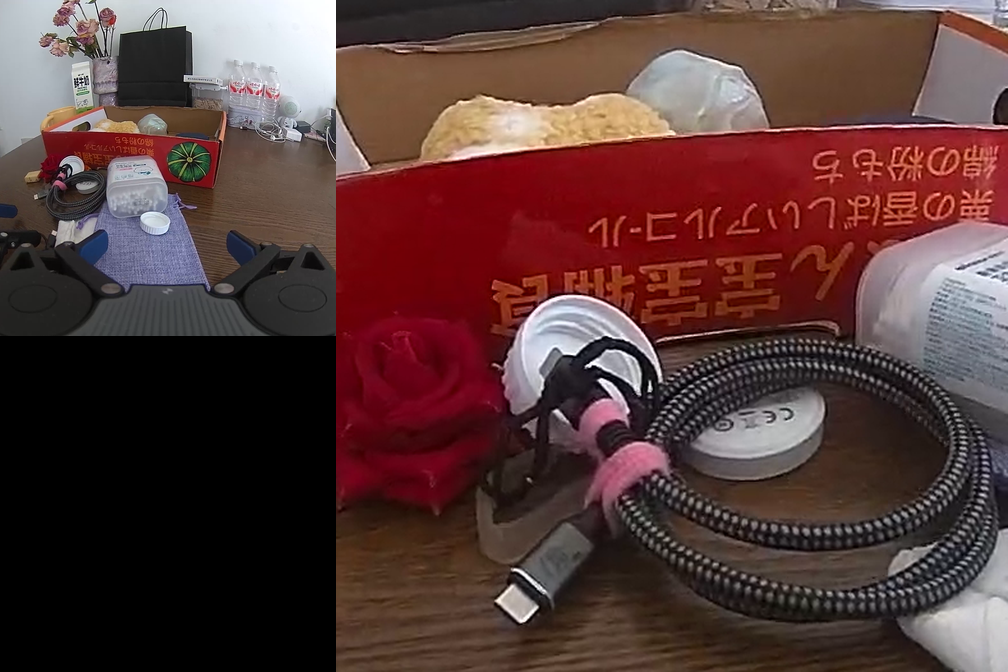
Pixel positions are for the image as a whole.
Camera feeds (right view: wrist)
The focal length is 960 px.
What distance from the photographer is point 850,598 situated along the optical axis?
0.173 metres

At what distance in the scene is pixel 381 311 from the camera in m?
0.261

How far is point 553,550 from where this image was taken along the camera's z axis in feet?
0.643

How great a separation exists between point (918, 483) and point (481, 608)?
0.109m

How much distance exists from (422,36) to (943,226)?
0.439m

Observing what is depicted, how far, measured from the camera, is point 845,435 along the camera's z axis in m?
0.245

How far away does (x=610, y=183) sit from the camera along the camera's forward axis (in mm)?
255

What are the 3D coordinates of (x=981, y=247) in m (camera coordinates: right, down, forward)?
(0.084, -0.026, 0.251)

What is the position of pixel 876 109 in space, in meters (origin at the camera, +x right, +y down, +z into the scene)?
(0.107, -0.123, 0.493)

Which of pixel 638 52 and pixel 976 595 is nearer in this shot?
pixel 976 595

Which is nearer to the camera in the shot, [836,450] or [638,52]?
[836,450]

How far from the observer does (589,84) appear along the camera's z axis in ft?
1.507

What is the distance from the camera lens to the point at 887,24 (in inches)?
18.48

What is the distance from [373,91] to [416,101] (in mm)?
22

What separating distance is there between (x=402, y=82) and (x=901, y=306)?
0.302 metres

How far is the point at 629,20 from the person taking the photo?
450 mm

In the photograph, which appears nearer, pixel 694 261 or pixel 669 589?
pixel 669 589
